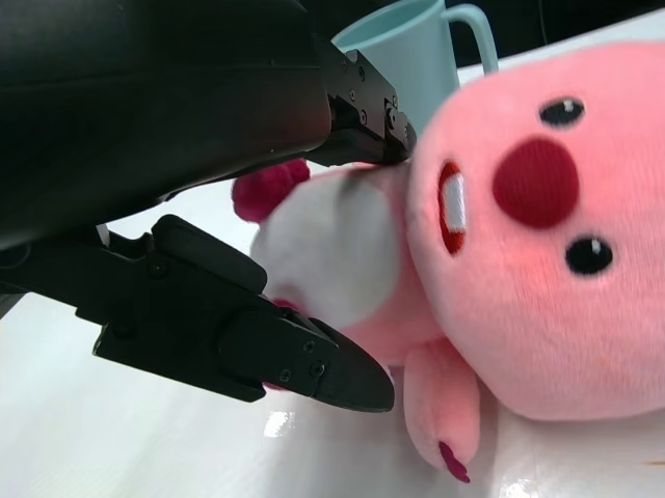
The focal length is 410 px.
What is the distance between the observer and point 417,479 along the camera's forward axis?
14.8 cm

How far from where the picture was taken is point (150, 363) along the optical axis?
8.4cm

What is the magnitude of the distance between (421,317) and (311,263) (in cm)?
4.0

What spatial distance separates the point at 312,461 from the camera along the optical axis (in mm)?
169

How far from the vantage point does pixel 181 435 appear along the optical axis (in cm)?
20.5

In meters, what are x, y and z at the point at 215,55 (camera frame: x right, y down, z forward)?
(-0.021, -0.033, 0.069)

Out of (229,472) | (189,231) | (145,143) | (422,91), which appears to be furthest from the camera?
(422,91)

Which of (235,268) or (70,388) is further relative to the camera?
(70,388)

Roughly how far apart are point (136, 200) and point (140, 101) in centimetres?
1.6

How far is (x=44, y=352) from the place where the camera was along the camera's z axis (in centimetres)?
32.0

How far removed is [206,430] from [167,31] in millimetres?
189

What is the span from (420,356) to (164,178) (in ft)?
0.348

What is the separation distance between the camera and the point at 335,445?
6.71 inches

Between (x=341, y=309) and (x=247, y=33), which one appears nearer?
(x=247, y=33)

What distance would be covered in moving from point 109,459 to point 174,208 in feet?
0.938

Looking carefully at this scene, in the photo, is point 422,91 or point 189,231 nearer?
point 189,231

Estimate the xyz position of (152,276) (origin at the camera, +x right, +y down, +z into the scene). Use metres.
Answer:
(-0.037, 0.006, 0.082)

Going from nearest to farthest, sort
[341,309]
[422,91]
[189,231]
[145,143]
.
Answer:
[145,143] < [189,231] < [341,309] < [422,91]

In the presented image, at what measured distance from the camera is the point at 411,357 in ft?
0.474

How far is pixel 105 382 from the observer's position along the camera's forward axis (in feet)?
0.857

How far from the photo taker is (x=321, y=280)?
0.132 m

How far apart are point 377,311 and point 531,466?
0.075m

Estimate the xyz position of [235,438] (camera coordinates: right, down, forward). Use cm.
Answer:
(-4.8, 8.9, 19.2)
